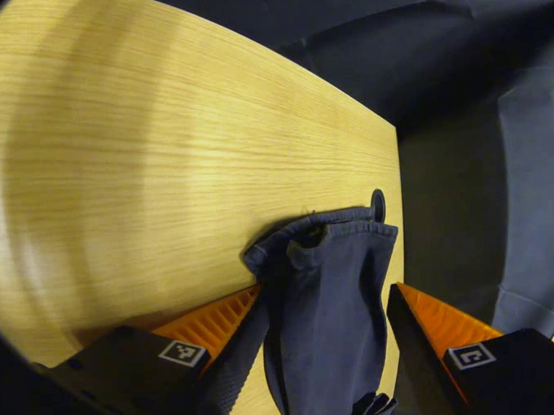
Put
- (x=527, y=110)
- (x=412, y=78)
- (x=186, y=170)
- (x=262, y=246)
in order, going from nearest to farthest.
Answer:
(x=186, y=170) → (x=262, y=246) → (x=527, y=110) → (x=412, y=78)

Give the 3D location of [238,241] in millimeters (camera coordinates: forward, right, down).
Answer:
(143, -22, 21)

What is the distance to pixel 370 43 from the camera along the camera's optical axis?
37.7 centimetres

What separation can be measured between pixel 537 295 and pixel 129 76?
1.819 ft

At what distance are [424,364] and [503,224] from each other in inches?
14.03

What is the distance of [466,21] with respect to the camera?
24.6 centimetres

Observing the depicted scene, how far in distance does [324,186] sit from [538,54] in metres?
0.444

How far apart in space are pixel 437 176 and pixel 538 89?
25.6 centimetres

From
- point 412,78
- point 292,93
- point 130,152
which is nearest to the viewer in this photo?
point 130,152

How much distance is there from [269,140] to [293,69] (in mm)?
81

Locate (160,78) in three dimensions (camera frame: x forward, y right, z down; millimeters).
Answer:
(102, -60, -66)

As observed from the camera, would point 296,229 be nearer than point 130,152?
No

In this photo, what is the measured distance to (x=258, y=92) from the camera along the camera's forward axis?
0.508 ft

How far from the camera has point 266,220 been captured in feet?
0.528

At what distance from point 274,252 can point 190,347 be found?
0.286 ft

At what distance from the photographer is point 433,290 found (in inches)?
15.03

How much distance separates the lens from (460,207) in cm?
33.8

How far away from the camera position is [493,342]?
0.181 ft

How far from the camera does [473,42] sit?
260mm

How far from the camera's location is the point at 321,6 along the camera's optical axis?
0.329 metres

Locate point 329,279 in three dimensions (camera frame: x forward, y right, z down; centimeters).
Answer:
(18.1, 3.6, 6.0)

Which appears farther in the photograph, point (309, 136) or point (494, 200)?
point (494, 200)

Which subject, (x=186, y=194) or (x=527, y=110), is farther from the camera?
(x=527, y=110)
